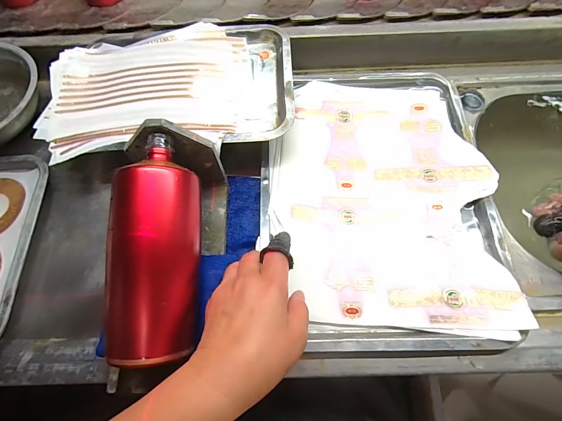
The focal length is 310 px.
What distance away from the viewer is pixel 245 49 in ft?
1.479

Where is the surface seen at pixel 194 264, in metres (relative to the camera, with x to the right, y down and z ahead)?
(-0.082, 0.051, 0.295)

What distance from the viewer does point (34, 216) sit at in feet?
1.292

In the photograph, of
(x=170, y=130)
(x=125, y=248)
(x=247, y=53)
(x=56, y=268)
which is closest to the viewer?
(x=125, y=248)

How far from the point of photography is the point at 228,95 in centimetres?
42.1

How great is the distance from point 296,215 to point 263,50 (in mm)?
253

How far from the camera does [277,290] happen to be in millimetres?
257

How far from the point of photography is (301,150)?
42.4 cm

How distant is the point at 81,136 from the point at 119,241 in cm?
20.8

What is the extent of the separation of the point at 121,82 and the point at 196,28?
13.5 cm

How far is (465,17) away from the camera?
50.9 centimetres

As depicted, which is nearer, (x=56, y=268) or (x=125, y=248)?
(x=125, y=248)

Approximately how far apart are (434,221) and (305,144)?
192mm

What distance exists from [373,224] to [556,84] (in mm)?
407

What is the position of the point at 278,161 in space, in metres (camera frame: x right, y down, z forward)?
(-0.003, -0.065, 0.417)

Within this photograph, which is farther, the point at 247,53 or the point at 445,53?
the point at 445,53

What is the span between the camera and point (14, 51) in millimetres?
473

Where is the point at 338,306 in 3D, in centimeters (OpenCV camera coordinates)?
(6.3, 10.5, 34.2)

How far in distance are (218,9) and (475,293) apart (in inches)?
22.57

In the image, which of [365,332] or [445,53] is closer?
[365,332]

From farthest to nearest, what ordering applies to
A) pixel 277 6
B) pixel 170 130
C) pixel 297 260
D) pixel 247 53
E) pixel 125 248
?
1. pixel 277 6
2. pixel 247 53
3. pixel 297 260
4. pixel 170 130
5. pixel 125 248

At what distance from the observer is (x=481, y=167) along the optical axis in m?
0.395

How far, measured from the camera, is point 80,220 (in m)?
0.430
